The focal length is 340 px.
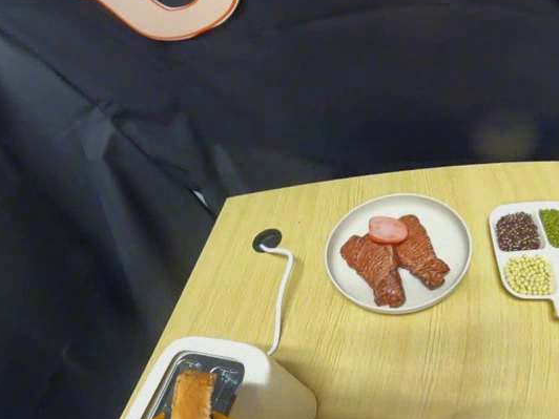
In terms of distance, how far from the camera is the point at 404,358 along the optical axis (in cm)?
34.9

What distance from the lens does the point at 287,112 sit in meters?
0.738

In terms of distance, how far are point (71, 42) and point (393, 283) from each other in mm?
937

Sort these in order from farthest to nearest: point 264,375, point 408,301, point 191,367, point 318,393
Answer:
1. point 408,301
2. point 318,393
3. point 191,367
4. point 264,375

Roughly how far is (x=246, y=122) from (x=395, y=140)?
0.347m

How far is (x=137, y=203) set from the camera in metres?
0.927

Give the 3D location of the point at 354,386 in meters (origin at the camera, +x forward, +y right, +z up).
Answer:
(0.343, 0.099, -0.223)

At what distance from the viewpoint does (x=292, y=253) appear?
567 mm

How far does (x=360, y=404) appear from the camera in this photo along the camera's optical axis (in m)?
0.322

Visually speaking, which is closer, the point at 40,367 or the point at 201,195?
the point at 40,367

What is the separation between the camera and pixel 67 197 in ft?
2.621

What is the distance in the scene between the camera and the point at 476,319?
1.134 feet

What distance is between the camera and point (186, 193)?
1.026 metres

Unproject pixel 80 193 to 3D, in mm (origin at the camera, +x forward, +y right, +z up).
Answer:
(817, -523, 69)

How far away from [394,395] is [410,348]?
2.61 inches

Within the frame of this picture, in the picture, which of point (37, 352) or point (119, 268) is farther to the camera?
point (119, 268)

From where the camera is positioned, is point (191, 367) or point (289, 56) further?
point (289, 56)

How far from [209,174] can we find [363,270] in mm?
661

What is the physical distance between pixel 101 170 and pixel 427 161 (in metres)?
0.796

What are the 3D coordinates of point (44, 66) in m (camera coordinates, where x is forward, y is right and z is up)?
(0.729, -0.595, 0.509)

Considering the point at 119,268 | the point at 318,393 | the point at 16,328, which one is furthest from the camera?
the point at 119,268

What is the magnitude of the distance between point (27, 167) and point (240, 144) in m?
0.563

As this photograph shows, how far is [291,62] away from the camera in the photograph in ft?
2.049
